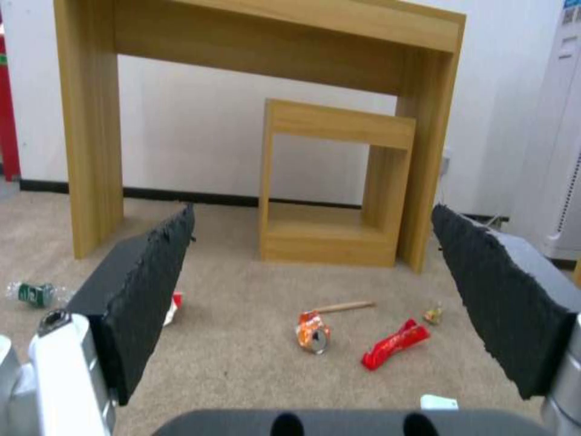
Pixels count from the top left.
<question>Find the distance between the surface at (399, 257) and the orange packet at (312, 331). Use m. Answer in a sentence.</question>
<answer>A straight line from the surface at (399, 257) to the orange packet at (312, 331) would be 0.744 m long.</answer>
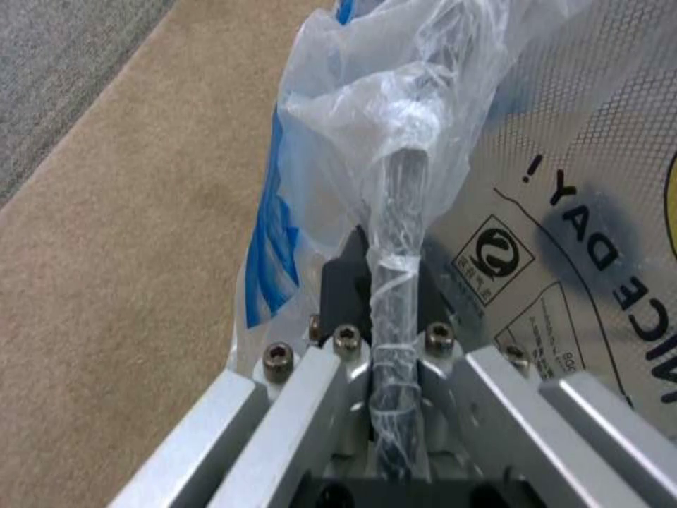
<question>Find the distance between the surface at (647, 463) and the plastic bag at (565, 141). Use m. Answer in a sentence.</question>
<answer>A straight line from the surface at (647, 463) to the plastic bag at (565, 141) would be 0.179 m long.</answer>
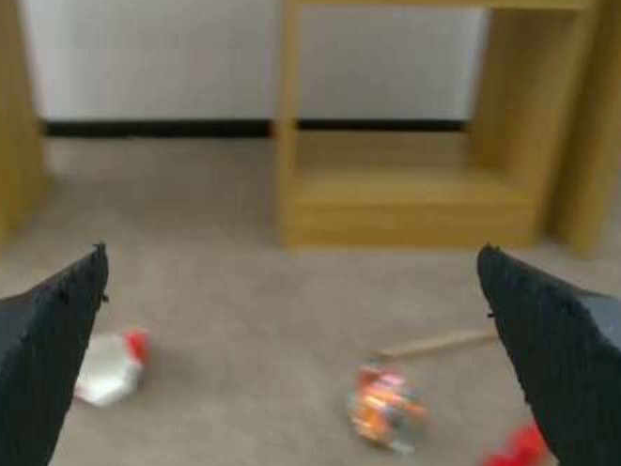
<question>Find the distance between the orange snack packet at (383, 405) and the surface at (346, 454). Use m. Answer in a sentence.</question>
<answer>A straight line from the orange snack packet at (383, 405) to the surface at (346, 454) would be 0.074 m long.</answer>
